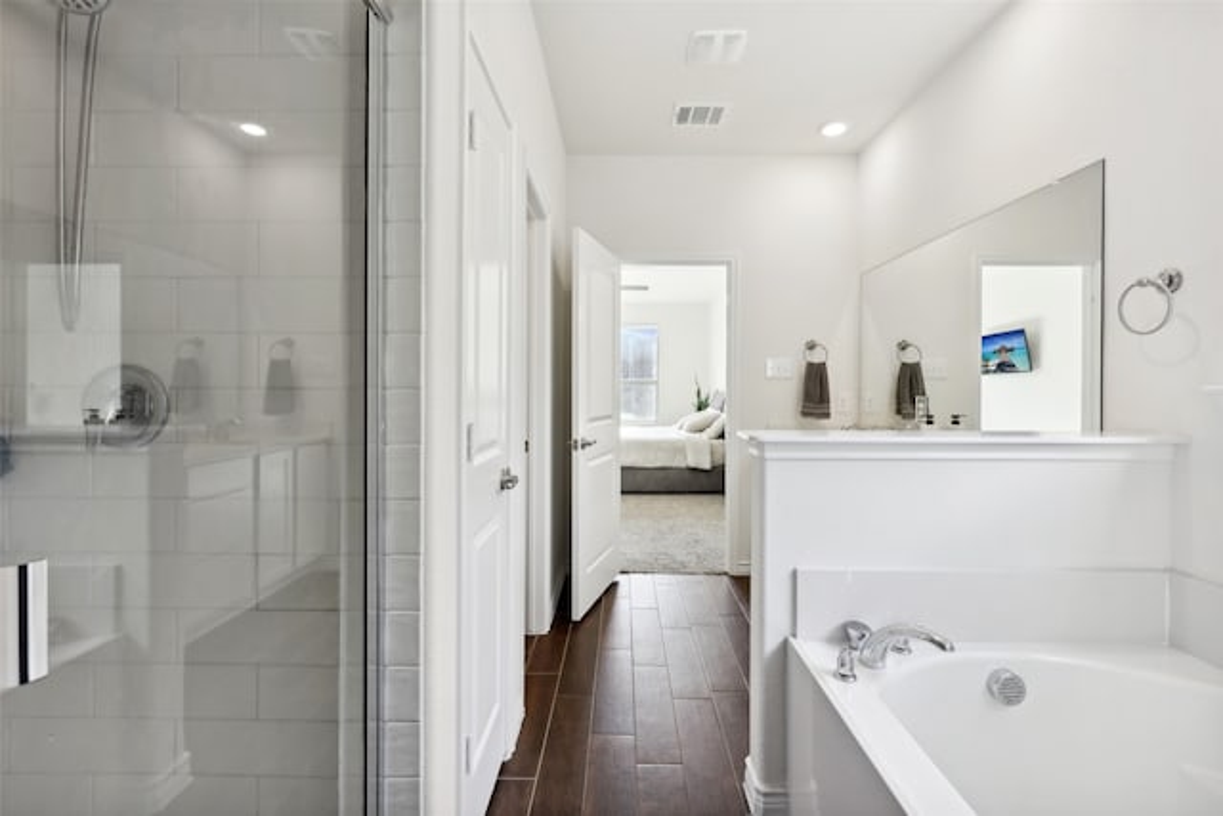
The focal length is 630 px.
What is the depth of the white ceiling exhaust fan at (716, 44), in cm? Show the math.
Opposite edges: (687, 46), (745, 46)
True size: about 25.7 cm
Size in the image = 745 - 687 = 58 px
Distance = focal length * true size / size in the image = 630 * 25.7 / 58 = 279.2 cm
